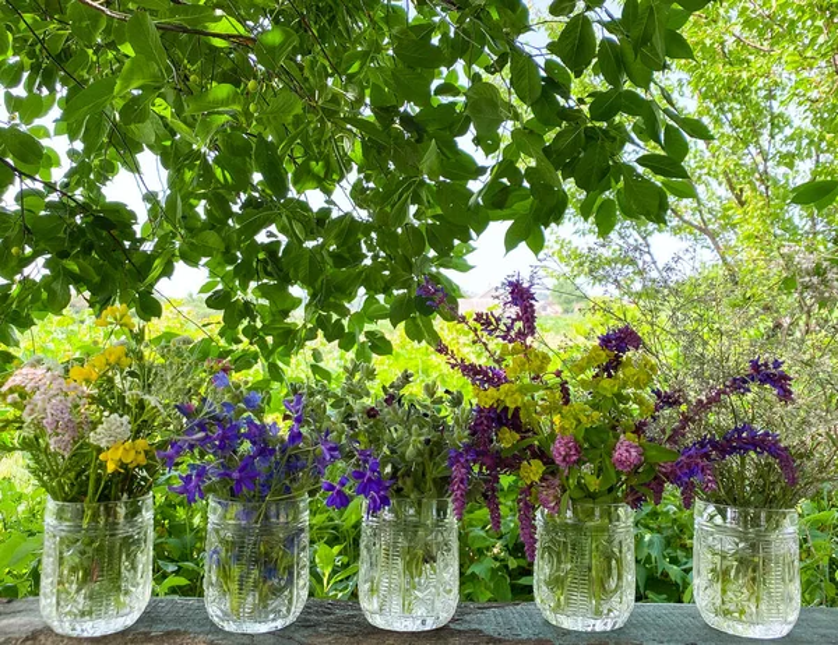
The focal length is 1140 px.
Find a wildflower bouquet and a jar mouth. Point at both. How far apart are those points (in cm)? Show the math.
Wildflower bouquet: at (557, 412), depth ≈ 81.4 cm
Jar mouth: at (101, 503), depth ≈ 81.4 cm
Difference across the image ≈ 33.2 cm
Depth difference = 81.4 - 81.4 = 0.0 cm
Distance = sqrt(difference across the image^2 + depth difference^2) = sqrt(33.2^2 + 0.0^2) = 33.2 cm
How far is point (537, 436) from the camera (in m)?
0.826
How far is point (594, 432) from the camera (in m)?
0.813
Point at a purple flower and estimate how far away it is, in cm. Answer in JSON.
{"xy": [527, 522], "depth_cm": 81.0}
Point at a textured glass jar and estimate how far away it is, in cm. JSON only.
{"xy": [95, 566], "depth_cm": 81.5}
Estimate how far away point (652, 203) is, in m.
0.768
